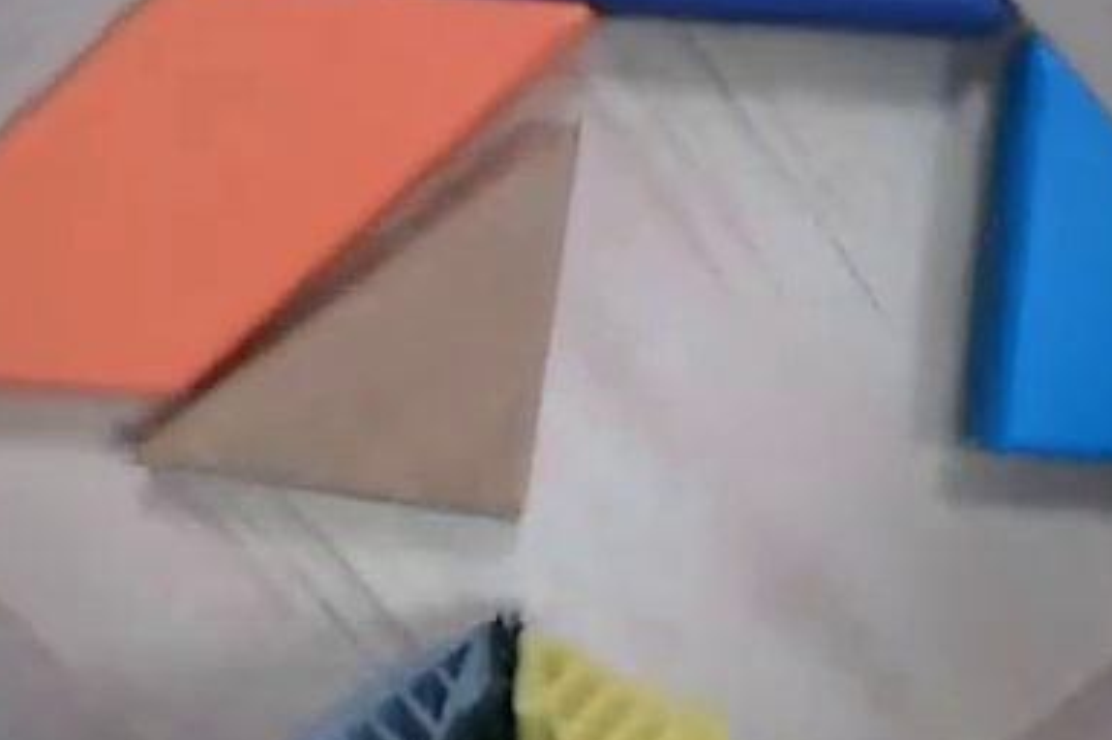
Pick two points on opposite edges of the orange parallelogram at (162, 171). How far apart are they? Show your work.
Physical size ≈ 2.7 cm
Opposite edges: (70, 69), (284, 306)
Apparent size = sqrt((284 - 70)^2 + (306 - 69)^2) = 319 px
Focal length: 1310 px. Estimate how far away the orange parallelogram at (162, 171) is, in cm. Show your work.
Distance from the camera = focal length * physical size / apparent size = 1310 * 2.7 / 319 = 11.1 cm
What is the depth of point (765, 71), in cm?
12.0
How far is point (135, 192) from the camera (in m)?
0.115
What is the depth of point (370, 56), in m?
0.113
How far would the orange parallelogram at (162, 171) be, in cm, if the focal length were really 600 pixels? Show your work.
Distance from the camera = focal length * physical size / apparent size = 600 * 2.7 / 319 = 5.1 cm
